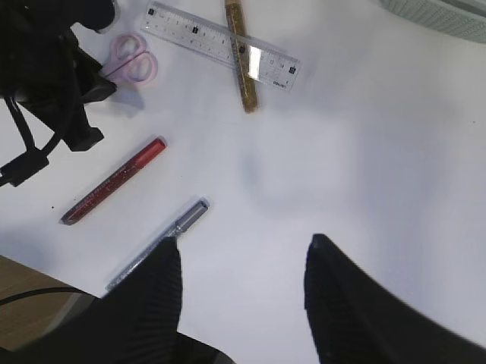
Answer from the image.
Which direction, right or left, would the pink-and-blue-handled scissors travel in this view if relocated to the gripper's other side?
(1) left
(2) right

2

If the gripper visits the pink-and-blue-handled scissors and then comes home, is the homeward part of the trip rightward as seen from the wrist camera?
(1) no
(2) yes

2

